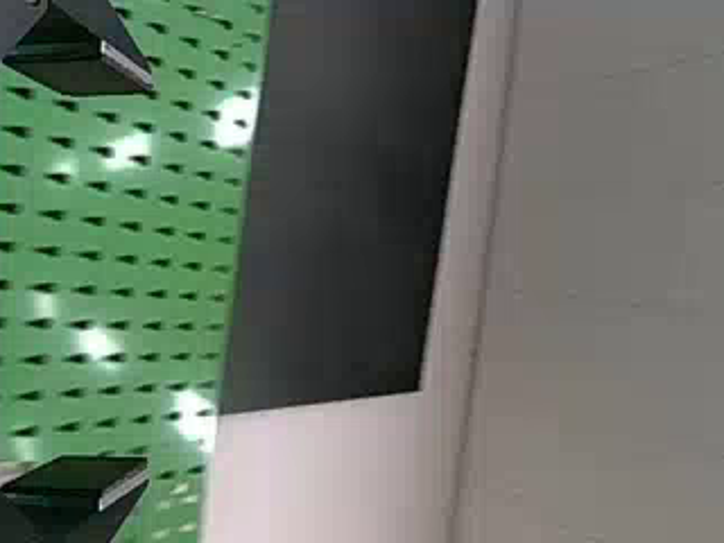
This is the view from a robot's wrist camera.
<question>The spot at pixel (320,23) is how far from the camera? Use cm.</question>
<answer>99.5 cm</answer>
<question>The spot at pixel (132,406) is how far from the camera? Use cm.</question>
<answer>76.7 cm</answer>
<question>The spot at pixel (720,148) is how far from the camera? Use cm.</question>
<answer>104.6 cm</answer>
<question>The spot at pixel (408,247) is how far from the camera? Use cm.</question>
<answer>121.8 cm</answer>
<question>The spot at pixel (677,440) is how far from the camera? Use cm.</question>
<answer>105.4 cm</answer>
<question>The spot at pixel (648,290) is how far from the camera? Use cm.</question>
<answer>113.3 cm</answer>
